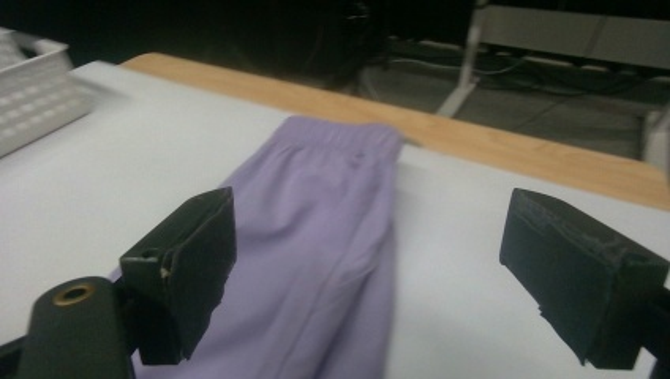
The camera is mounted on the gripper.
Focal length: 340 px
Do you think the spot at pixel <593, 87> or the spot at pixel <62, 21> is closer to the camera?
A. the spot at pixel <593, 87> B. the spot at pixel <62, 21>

B

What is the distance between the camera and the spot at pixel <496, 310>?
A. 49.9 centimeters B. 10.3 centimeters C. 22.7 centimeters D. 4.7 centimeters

C

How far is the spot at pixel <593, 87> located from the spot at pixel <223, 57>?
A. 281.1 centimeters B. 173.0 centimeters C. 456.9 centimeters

B

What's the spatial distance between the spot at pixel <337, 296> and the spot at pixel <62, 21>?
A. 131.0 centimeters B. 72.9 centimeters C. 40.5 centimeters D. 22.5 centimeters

A

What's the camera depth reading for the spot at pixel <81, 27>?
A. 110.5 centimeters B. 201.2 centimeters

A

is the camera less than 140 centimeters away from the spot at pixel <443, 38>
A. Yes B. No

B

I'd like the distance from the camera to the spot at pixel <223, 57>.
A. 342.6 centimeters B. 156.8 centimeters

B

